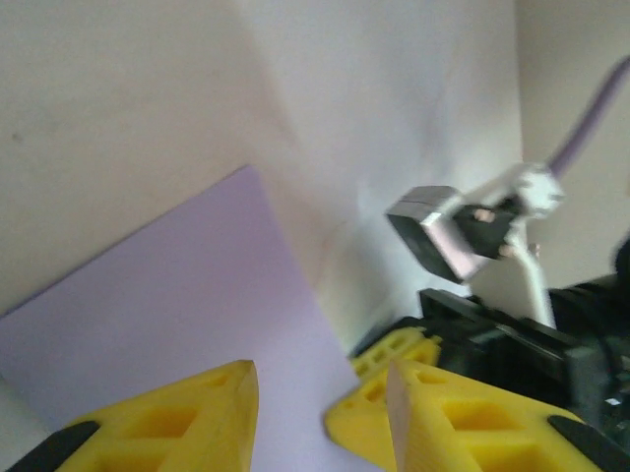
Relative to the camera, the point at column 536, row 212 is deeper than the point at column 28, row 16 by 2.7in.
From the sheet @ column 177, row 305 to the point at column 75, row 235 it is 1.6in.
From the viewpoint of this photo, the point at column 92, row 342 is 4.3in away.
The photo places the sheet @ column 177, row 305 at a depth of 5.1in.
From the viewpoint of this photo, the point at column 206, row 251 is 5.4in away.
The direct distance between the point at column 206, row 251 and the point at column 524, row 54 works out to 21.1in.
The estimated depth of the point at column 75, row 235 from the camera is 4.1in.
The direct distance between the point at column 536, row 212 and the point at column 28, row 16 works out to 7.2in.
